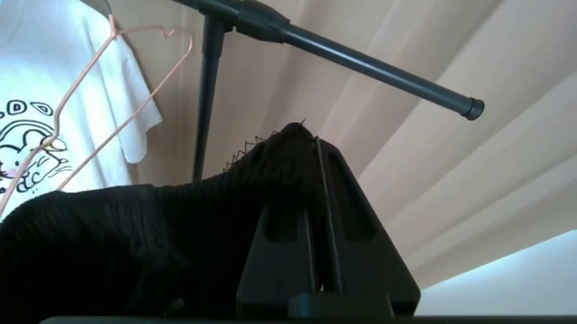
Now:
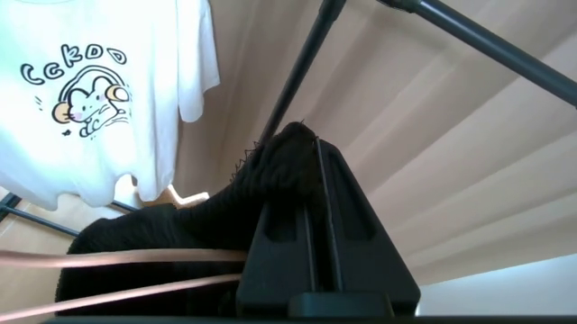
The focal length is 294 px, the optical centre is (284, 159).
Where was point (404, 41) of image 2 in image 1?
[325, 62]
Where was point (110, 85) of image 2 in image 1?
[44, 136]
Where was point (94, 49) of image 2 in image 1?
[16, 104]
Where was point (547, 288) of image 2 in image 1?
[520, 282]
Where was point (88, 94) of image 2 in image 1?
[20, 149]
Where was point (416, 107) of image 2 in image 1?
[354, 122]
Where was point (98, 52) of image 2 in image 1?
[22, 107]
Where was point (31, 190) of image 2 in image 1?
out of view
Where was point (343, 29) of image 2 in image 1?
[267, 57]
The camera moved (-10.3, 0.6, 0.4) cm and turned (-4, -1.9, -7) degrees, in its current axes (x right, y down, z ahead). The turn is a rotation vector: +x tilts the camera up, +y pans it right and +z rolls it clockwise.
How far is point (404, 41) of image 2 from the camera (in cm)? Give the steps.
In image 1: (325, 62)
Lens distortion: small
Without the rotation = (325, 62) rotated by (4, 1.9, 7) degrees = (349, 45)
Disparity in x = 349 − 404 = -55 px
Pixels from centre = 349 − 284 = 65 px
Depth = (focal length × move right − pixels from centre × move ahead) / disparity = (294 × (-10.3) − 65 × 0.4) / (-55) = (-3028.2 − 26) / (-55) = -3054.2 / (-55) = 55.5 cm
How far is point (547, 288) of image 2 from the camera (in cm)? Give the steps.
In image 1: (520, 282)
Lens distortion: too large to triangulate
Depth by eye ≈ 88.5 cm
